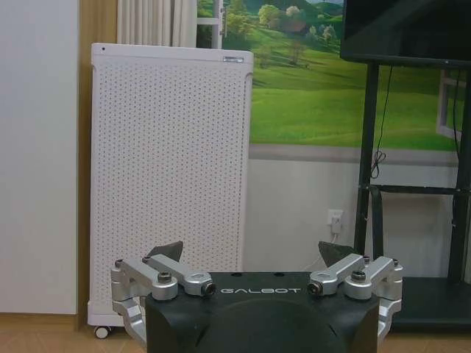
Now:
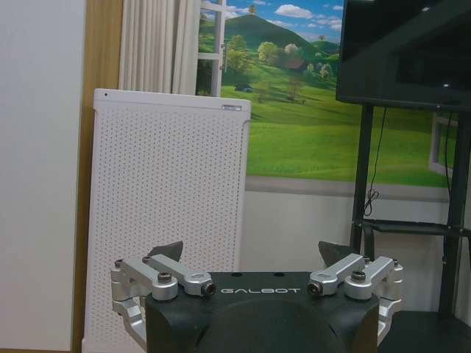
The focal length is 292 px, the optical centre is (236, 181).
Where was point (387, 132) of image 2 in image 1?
[393, 94]
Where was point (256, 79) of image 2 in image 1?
[257, 43]
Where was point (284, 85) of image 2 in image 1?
[286, 49]
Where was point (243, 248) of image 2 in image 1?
[249, 217]
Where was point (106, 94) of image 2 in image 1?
[103, 48]
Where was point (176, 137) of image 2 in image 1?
[178, 92]
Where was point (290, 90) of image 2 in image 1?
[292, 54]
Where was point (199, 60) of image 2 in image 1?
[199, 25]
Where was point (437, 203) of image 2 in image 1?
[445, 167]
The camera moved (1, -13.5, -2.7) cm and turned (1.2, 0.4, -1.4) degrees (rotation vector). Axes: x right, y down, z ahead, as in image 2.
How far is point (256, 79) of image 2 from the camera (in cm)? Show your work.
In image 1: (257, 43)
Lens distortion: small
With the camera's turn undone = (257, 43) rotated by (-1.2, -0.4, 1.4) degrees = (258, 51)
Parallax in y = 51 - 79 = -28 px
Pixels from centre = 51 - 181 = -130 px
Depth = (focal length * move down - pixels from centre * move ahead) / parallax = (292 * (-13.5) - (-130) * (-2.7)) / (-28) = (-3942 - 351) / (-28) = -4293 / (-28) = 153.3 cm
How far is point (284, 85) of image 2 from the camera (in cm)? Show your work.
In image 1: (286, 49)
Lens distortion: small
With the camera's turn undone = (286, 49) rotated by (-1.2, -0.4, 1.4) degrees = (287, 58)
Parallax in y = 58 - 85 = -27 px
Pixels from centre = 58 - 181 = -123 px
Depth = (focal length * move down - pixels from centre * move ahead) / parallax = (292 * (-13.5) - (-123) * (-2.7)) / (-27) = (-3942 - 332.1) / (-27) = -4274.1 / (-27) = 158.3 cm
